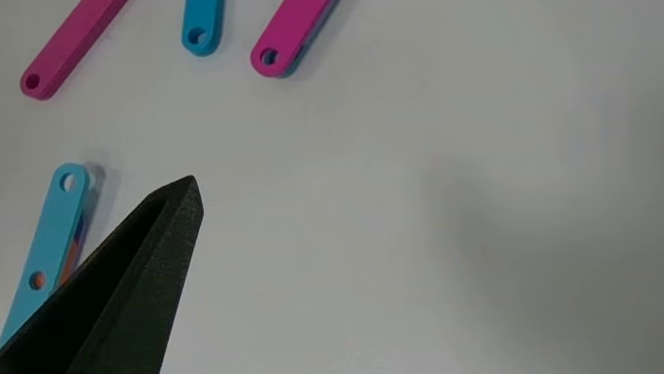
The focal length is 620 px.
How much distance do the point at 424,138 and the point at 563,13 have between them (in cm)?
8.5

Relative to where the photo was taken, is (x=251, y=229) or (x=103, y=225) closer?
(x=251, y=229)

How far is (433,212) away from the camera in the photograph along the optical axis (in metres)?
0.27

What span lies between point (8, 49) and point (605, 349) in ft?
1.15

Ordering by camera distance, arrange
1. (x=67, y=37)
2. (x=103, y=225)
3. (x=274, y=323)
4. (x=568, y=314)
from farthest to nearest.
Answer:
(x=67, y=37) → (x=103, y=225) → (x=274, y=323) → (x=568, y=314)

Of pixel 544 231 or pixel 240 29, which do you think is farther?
pixel 240 29

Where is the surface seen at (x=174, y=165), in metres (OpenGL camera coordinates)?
(-0.077, 0.010, -0.315)

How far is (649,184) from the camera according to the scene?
0.803 ft

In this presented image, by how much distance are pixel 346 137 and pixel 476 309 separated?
0.327 feet

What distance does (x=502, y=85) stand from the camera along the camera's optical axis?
275mm

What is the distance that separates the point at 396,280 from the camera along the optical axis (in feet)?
0.88

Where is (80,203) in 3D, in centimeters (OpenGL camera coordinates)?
(-12.3, -0.9, -31.5)

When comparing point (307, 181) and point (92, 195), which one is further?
point (92, 195)

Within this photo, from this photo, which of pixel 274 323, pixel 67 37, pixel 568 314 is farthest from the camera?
pixel 67 37

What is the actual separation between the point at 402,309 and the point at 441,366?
3.0 centimetres

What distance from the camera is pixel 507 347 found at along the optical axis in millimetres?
246

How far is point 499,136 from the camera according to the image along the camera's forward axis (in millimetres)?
269

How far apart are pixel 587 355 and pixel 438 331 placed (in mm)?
61

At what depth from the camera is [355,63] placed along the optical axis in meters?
0.30

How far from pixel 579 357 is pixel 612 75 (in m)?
0.12

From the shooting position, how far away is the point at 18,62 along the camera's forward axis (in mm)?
363

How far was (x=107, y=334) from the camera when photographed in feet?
0.28

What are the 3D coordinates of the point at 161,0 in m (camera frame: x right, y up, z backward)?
(-0.090, 0.099, -0.343)
